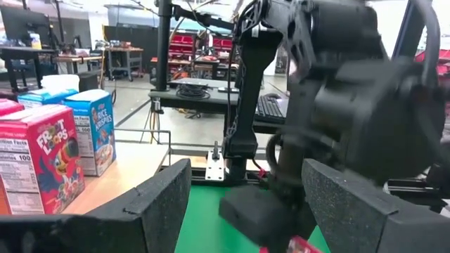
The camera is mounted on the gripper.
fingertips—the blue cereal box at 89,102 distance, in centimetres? approximately 30.1 centimeters
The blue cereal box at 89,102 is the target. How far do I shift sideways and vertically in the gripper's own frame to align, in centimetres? 20.7 centimeters left, 2.0 centimeters down
